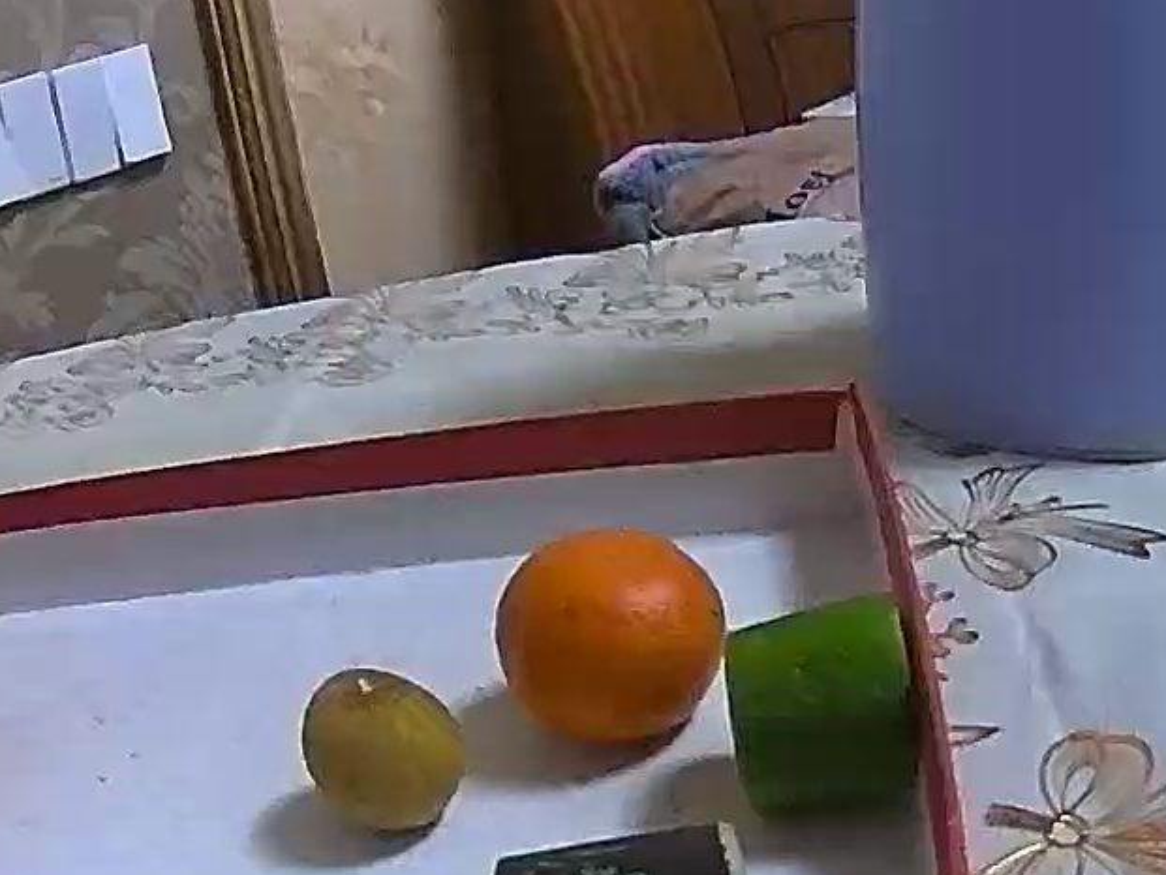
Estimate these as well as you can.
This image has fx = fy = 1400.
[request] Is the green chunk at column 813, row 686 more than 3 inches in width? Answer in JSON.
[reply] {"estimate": false}
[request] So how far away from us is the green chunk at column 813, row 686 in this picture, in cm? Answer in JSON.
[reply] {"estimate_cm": 22.6}
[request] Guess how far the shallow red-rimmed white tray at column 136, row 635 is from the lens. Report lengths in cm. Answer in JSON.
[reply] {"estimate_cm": 34.0}
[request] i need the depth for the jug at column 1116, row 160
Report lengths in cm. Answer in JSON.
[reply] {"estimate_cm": 33.8}
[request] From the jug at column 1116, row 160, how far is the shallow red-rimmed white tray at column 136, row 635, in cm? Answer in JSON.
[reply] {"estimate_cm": 28.1}
